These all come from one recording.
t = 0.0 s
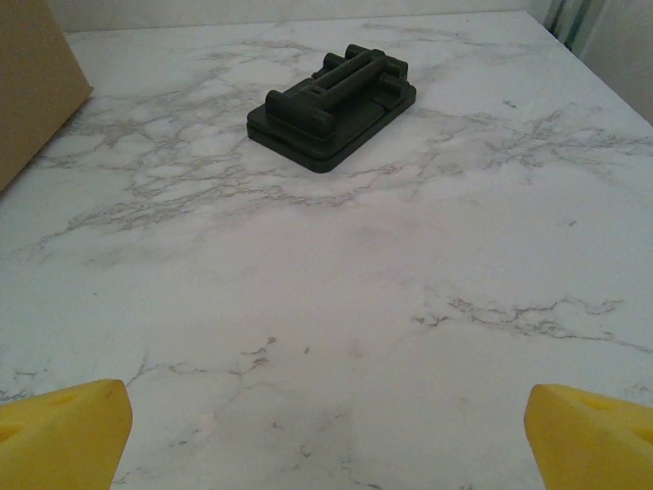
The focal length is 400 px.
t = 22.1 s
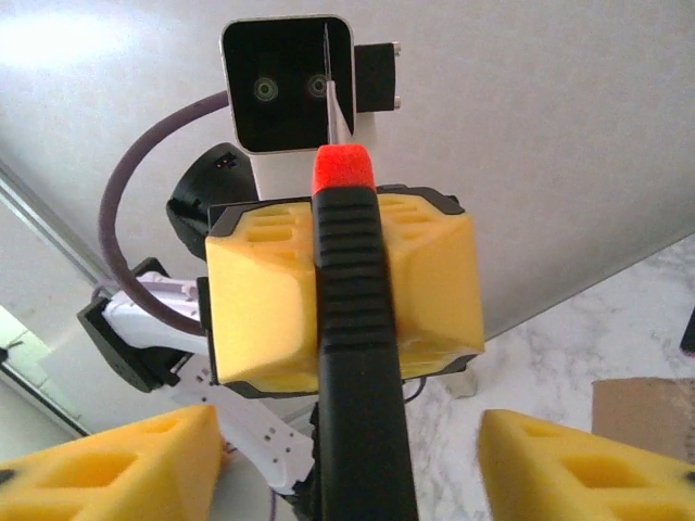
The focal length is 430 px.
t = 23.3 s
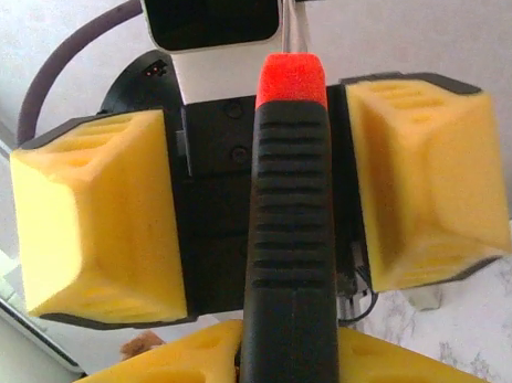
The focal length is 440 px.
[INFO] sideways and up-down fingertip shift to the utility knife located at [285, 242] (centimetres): 0.1 to the left, 3.9 up
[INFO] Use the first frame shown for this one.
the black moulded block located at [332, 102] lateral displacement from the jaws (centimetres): 0.1 to the right
